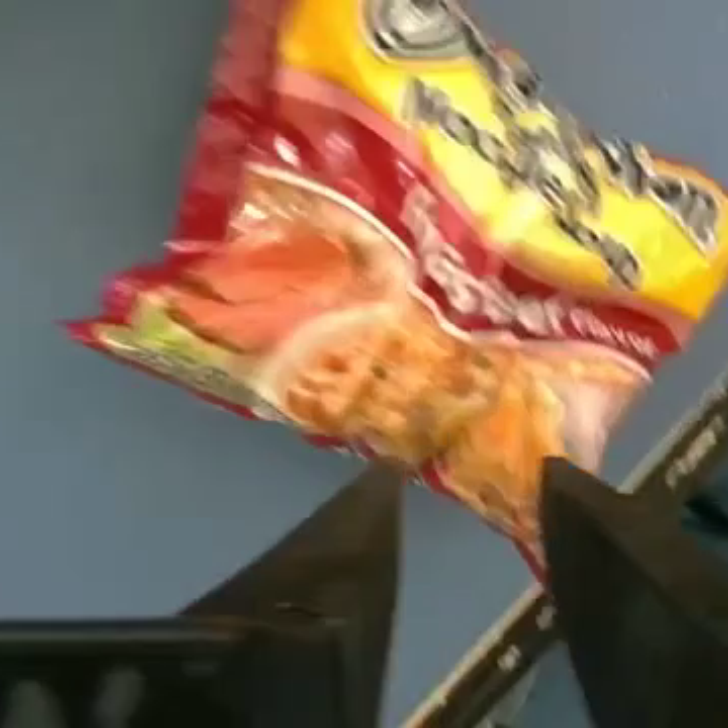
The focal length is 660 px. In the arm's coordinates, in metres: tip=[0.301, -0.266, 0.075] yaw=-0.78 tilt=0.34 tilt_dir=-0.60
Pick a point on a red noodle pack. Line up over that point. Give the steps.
Red noodle pack: pixel (427, 304)
Going straight down, the gripper lands at: (427, 437)
Gap right in the picture ≈ 0.002 m
Gap up in the picture ≈ 0.027 m
Picture right, in the arm's axes = (cos(yaw), sin(yaw)) = (cos(-0.78), sin(-0.78)) = (0.711, -0.703)
Picture up, in the arm's axes = (-sin(yaw), cos(yaw)) = (0.703, 0.711)
Move = gap right × picture right + gap up × picture up = 0.002 × (0.711, -0.703) + 0.027 × (0.703, 0.711) = (0.020, 0.018) m
New position = tip + move = (0.301, -0.266) + (0.020, 0.018) = (0.321, -0.248) m
Distance to move = √(0.020² + 0.018²) = 0.027 m
Already lined up (within 0.02 m)? 0.027 ≥ 0.02, so no
